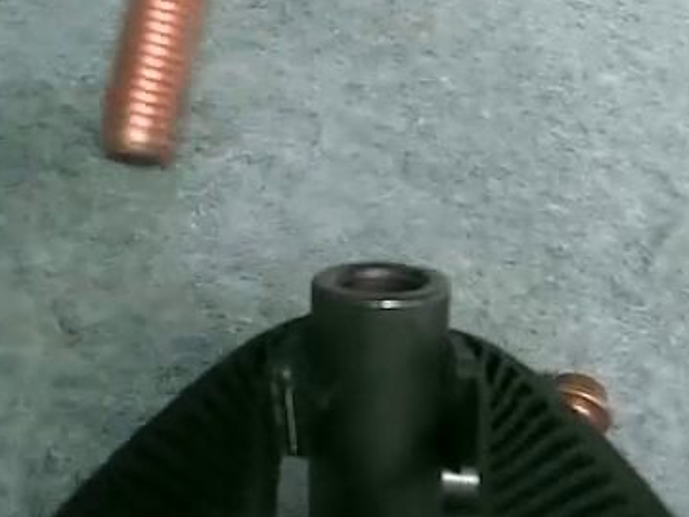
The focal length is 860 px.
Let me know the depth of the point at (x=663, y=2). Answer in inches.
16 inches.

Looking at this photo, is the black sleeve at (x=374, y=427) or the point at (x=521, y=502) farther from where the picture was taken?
The black sleeve at (x=374, y=427).

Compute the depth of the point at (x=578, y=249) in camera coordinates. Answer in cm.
28 centimeters.

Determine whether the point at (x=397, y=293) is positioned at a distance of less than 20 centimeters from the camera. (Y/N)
Y.

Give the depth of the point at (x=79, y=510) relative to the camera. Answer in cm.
9 centimeters.

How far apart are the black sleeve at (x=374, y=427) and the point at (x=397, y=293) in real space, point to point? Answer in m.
0.02 meters.

